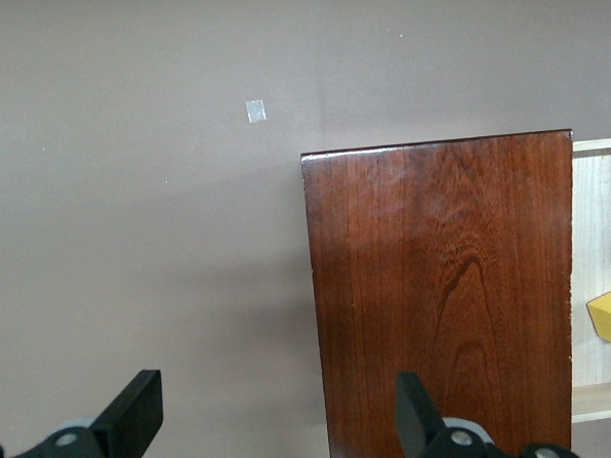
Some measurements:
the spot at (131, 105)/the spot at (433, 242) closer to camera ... the spot at (433, 242)
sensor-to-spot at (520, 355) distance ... 0.399 meters
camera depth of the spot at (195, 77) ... 0.557 meters
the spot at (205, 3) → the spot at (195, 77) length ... 0.099 meters
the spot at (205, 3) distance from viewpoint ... 0.542 meters
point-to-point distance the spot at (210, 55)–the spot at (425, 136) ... 0.325 meters
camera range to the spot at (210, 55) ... 0.553 meters
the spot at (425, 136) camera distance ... 0.571 meters
